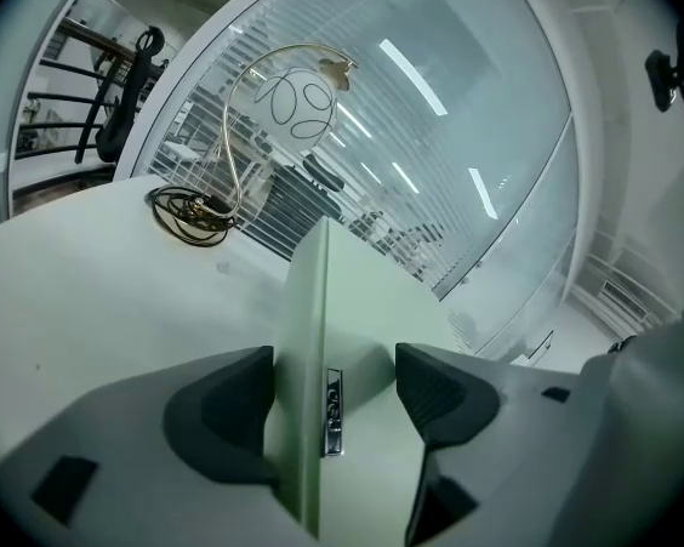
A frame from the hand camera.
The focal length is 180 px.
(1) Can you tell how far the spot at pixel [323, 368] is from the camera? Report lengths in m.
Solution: About 0.067 metres.
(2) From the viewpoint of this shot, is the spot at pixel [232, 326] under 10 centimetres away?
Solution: No.
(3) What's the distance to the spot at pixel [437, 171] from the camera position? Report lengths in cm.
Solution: Maybe 43.4 centimetres.
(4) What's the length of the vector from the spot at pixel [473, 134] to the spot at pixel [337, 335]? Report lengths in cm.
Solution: I'd say 66.1 centimetres.
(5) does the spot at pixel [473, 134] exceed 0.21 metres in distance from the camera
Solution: Yes.
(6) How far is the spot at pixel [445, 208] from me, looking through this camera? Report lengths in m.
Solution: Looks like 0.503 metres.
